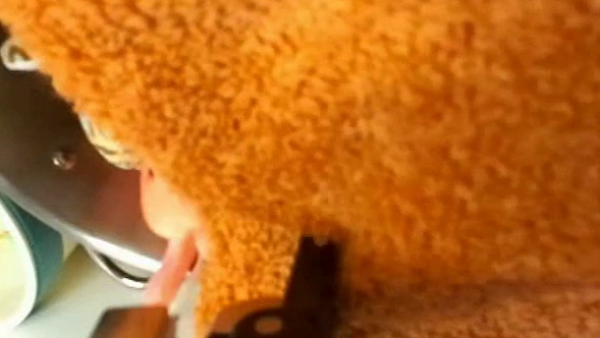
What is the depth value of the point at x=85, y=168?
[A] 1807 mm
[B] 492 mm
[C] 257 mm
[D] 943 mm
C
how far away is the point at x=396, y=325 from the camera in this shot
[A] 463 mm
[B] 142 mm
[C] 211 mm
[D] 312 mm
B
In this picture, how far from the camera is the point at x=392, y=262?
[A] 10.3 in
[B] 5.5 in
B
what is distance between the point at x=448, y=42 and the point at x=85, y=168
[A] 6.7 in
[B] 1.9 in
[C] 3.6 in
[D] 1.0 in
A
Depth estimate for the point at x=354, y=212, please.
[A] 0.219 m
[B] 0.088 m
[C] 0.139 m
C
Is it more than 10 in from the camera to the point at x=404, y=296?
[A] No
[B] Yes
A
